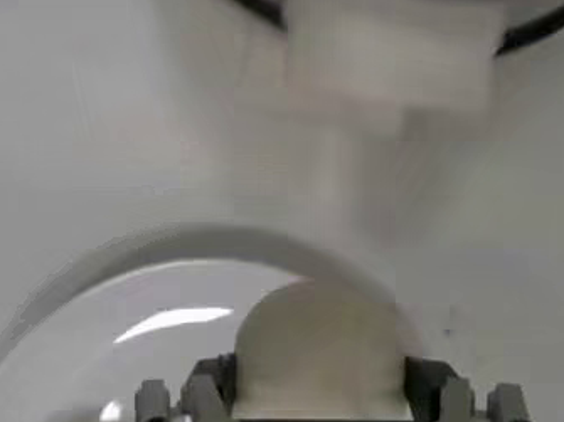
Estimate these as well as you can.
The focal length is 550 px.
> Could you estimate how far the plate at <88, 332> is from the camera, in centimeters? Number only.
35.5
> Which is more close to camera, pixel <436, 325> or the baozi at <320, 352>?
baozi at <320, 352>
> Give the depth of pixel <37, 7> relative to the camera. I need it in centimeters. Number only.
40.0
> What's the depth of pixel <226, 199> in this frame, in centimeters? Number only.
39.6
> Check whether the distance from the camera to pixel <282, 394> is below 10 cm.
no
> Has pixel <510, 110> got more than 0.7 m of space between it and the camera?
no
